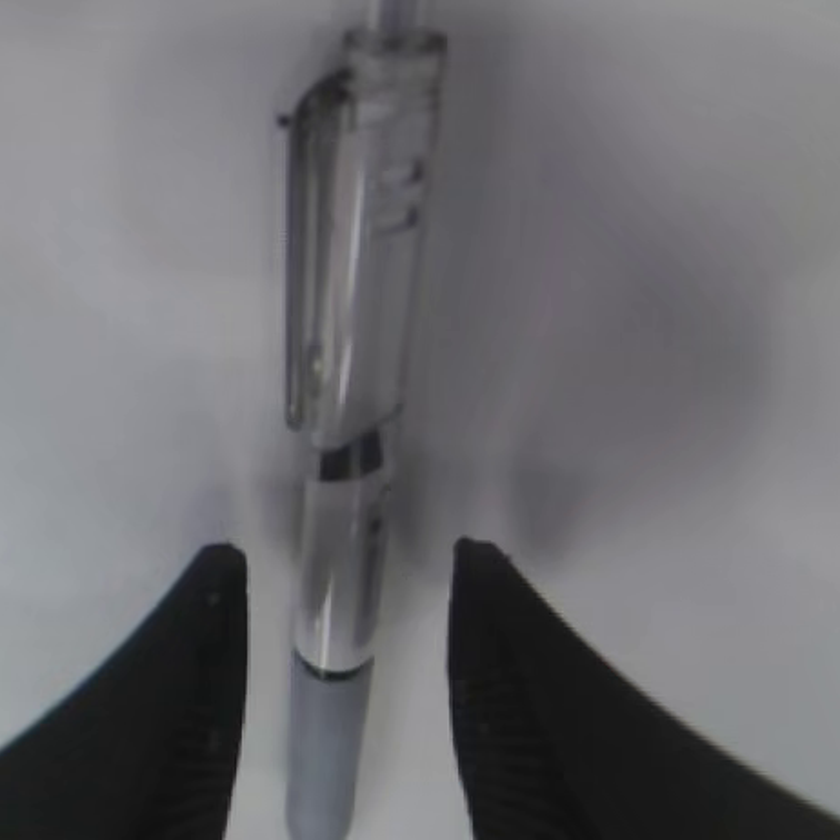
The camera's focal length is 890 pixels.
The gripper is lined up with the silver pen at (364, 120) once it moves 0.1 cm right and 6.4 cm up.
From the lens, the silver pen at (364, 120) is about 9.1 cm away.
